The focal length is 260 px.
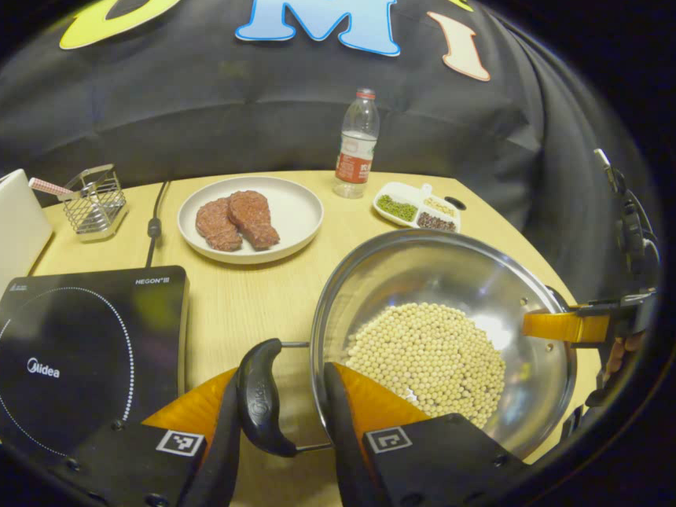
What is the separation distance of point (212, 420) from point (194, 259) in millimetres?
268

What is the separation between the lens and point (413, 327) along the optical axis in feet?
0.787

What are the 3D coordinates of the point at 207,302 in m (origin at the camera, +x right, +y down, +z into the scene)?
(-0.143, 0.062, 0.247)

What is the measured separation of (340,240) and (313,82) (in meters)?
0.384

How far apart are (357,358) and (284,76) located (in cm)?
55.1

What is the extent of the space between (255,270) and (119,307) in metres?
0.172

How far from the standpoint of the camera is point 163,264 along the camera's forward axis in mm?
272

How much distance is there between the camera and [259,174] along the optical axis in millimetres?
513

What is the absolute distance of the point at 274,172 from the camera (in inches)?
20.64

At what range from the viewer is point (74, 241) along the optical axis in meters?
0.253

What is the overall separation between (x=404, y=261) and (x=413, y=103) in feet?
1.711

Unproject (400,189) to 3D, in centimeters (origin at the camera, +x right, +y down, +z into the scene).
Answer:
(13.7, -15.1, 50.6)

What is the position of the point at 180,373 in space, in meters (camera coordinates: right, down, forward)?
(-0.111, 0.103, 0.139)

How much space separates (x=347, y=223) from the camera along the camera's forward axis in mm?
412

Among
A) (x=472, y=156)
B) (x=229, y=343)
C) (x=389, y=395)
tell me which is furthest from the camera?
(x=472, y=156)

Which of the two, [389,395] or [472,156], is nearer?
[389,395]

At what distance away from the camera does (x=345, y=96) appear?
0.456 metres

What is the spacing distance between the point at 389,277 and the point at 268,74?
480mm

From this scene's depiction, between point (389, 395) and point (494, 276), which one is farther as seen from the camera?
point (494, 276)

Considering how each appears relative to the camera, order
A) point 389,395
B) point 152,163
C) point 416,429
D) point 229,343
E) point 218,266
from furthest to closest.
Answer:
point 152,163
point 218,266
point 229,343
point 389,395
point 416,429

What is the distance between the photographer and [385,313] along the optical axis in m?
0.243

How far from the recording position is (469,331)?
0.815ft

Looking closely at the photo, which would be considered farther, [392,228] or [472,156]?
[472,156]
